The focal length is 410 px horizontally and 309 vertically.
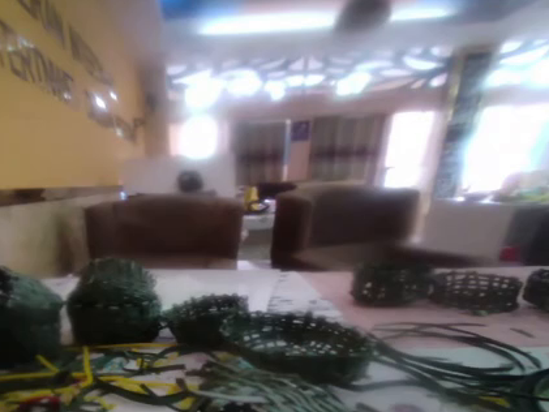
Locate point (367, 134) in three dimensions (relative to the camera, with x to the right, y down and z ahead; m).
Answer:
(1.092, -1.081, 6.440)

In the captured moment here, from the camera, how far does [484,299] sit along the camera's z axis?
96.3 cm

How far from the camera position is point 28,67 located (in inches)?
72.34

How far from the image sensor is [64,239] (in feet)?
6.32

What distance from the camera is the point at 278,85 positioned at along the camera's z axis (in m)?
5.36

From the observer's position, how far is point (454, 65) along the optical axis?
5885 mm

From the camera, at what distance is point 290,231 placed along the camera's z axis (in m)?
1.91

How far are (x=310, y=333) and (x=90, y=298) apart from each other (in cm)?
37.5

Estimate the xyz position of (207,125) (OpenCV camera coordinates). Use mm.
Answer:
(-825, -1200, 5469)

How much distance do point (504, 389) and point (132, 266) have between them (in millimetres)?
585

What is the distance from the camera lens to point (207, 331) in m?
0.63

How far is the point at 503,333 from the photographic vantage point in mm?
808

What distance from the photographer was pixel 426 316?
0.88m

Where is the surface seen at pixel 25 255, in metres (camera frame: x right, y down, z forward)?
(-0.995, 0.213, 1.513)

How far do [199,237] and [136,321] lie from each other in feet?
4.05
